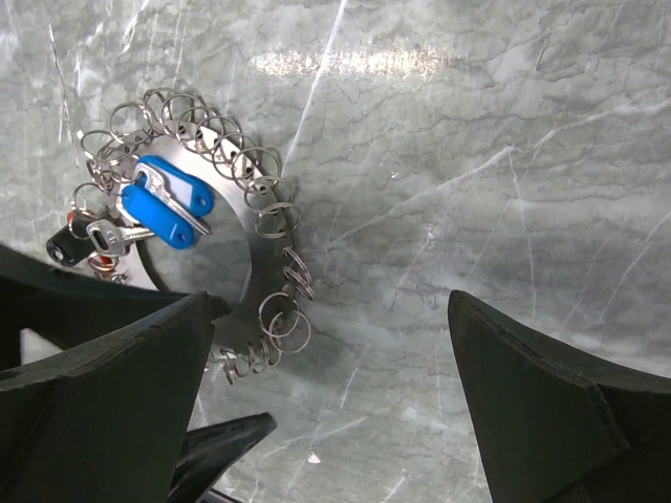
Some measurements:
[request] Camera-to-blue key at (143, 206) range? In cm, please. Tell me briefly.
[reply] Depth: 23.1 centimeters.
